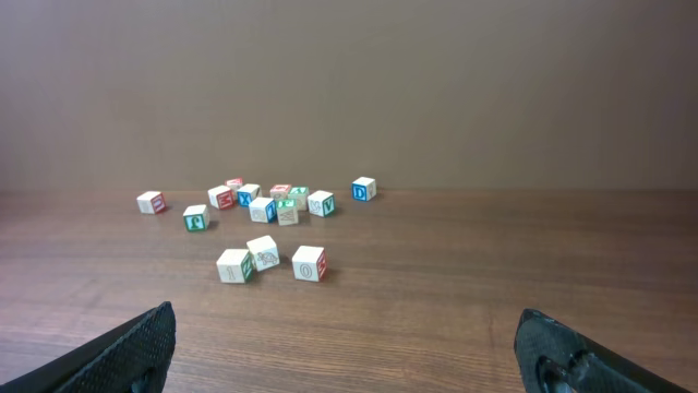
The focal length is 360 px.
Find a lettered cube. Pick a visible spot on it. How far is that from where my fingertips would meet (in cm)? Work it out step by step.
Where the fingertips would meet: at (344, 325), depth ≈ 9.5 cm
Lettered cube: at (263, 246), depth ≈ 44.1 cm
Ahead = object depth − fingertip depth = 44.1 − 9.5 = 34.6 cm
Right of the fingertips ≈ -10.2 cm
Down from the fingertips ≈ 2.8 cm
Distance = √(ahead² + right² + down²) = √(34.6² + (-10.2)² + 2.8²) = 36.2 cm
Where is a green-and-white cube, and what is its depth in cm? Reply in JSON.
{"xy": [287, 205], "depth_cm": 54.3}
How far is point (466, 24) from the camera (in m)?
0.503
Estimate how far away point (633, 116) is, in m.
0.515
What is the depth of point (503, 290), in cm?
37.3
